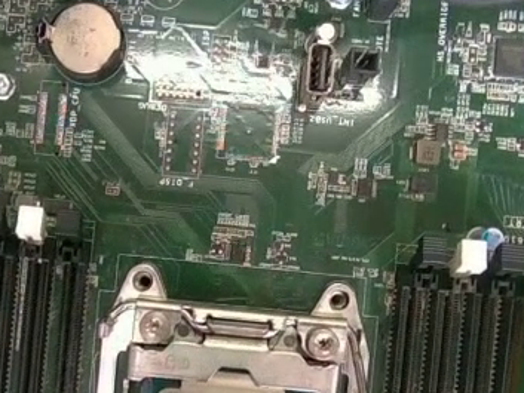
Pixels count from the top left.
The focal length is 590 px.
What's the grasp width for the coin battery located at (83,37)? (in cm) ~2.4 cm
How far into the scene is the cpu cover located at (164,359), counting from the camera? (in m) ~0.161 m
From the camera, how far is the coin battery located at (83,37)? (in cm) ~16.4 cm
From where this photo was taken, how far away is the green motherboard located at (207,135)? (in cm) ~16.9 cm
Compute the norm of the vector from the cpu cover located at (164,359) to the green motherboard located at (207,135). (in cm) ~6.5 cm
